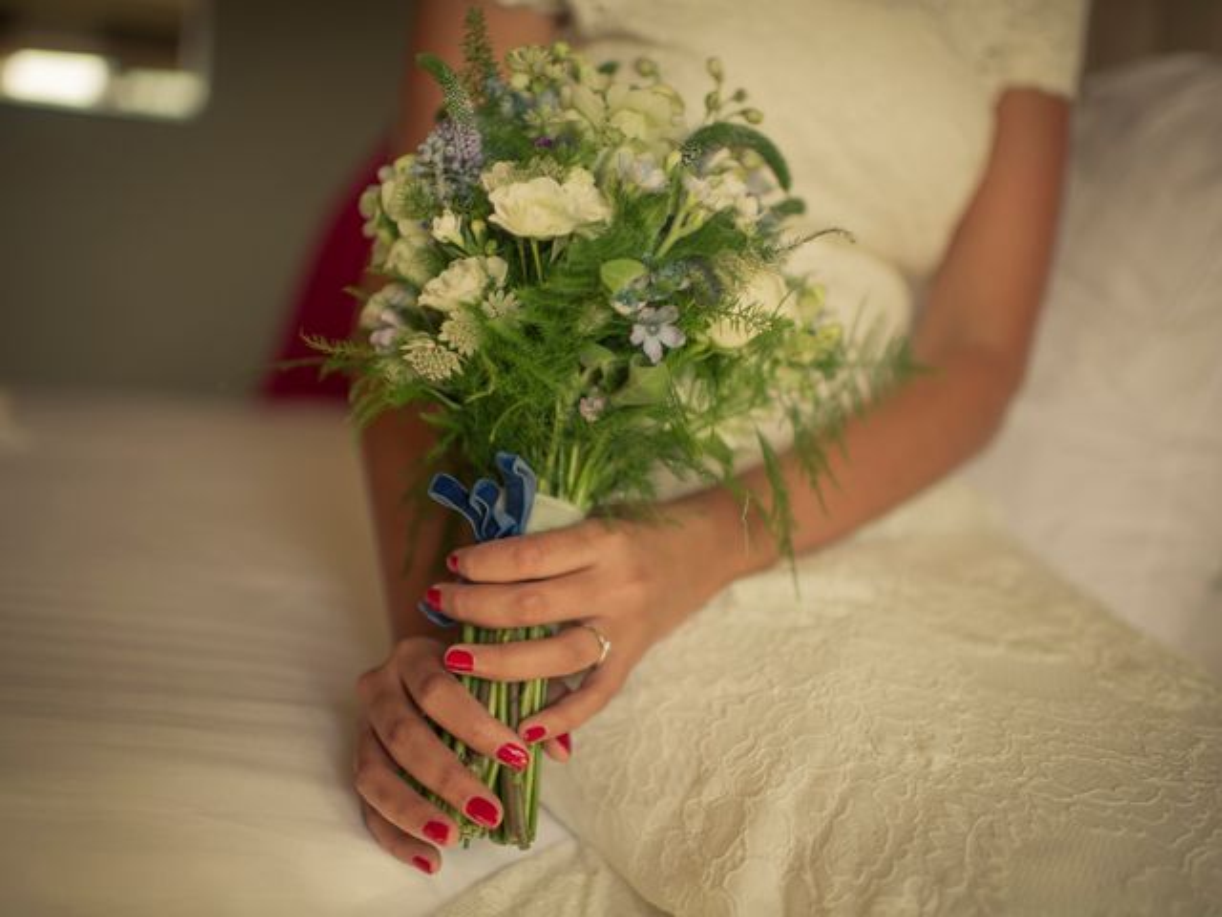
* **the bridal bouquet at 592,316 span across (centimeters):** 28
* **estimated width of the blue ribbon on bouquet at 487,507 (centimeters):** 5
* **physical length of the blue ribbon on bouquet at 487,507 (centimeters):** 9
